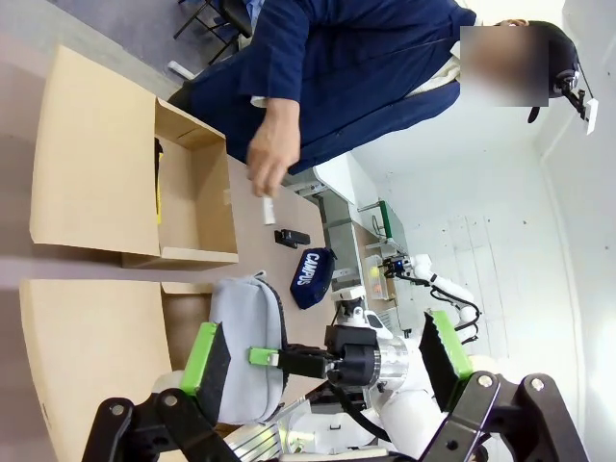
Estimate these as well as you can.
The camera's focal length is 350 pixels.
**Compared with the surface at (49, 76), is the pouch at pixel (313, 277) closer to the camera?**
Nope

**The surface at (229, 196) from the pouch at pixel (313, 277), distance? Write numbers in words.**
Forty-four centimetres

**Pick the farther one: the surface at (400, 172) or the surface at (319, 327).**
The surface at (400, 172)

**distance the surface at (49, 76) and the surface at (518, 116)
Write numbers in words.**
Three hundred fifty-six centimetres

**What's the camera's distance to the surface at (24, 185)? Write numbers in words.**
Thirty-two centimetres

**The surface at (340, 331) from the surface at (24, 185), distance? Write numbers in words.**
Forty-seven centimetres

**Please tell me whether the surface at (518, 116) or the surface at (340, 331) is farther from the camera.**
The surface at (518, 116)

